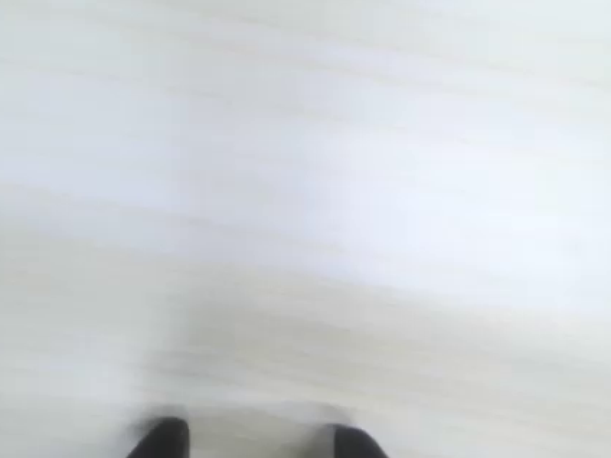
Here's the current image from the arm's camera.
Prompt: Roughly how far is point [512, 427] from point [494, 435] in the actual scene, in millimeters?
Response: 5mm

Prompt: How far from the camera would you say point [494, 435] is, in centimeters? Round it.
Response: 13cm

